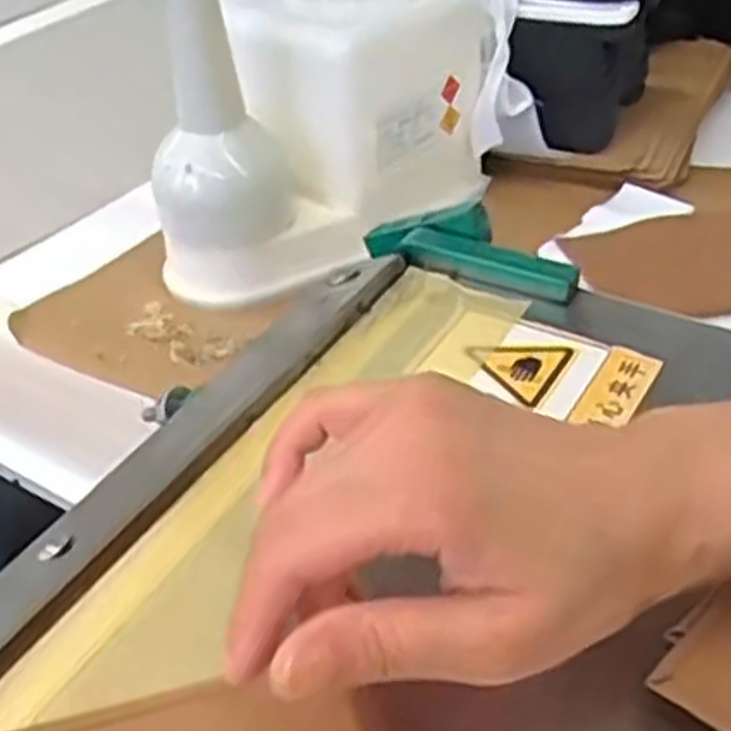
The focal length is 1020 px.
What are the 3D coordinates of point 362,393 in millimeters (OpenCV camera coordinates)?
(-1, 8, 298)

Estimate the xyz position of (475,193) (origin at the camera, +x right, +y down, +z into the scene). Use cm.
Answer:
(8.4, -13.1, 77.5)

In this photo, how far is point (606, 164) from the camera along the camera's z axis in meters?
0.760

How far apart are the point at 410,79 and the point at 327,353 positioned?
35.1 cm

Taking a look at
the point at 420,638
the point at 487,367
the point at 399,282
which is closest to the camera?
the point at 420,638

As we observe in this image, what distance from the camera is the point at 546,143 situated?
754 millimetres

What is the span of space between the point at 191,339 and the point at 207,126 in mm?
131

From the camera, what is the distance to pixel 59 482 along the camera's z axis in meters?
0.740

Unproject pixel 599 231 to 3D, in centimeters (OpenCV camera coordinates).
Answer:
(16.6, -9.5, 72.1)

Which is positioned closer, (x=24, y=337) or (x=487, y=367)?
(x=487, y=367)

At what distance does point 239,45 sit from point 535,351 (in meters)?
0.376

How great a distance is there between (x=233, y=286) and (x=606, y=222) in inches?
10.62

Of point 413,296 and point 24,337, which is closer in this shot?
point 413,296

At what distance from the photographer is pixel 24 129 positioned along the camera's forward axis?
83.7cm

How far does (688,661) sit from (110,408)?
43.1cm

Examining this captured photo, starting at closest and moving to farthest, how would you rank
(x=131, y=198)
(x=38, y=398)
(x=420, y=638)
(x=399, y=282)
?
(x=420, y=638), (x=399, y=282), (x=38, y=398), (x=131, y=198)

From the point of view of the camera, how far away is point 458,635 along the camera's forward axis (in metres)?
0.242

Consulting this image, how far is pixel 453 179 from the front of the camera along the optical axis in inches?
29.68

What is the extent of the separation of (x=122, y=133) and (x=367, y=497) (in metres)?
0.629

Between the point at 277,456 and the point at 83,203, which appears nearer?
the point at 277,456

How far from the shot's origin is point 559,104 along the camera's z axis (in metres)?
0.765

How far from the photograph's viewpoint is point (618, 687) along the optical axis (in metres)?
0.296

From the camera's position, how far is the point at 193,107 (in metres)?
0.612
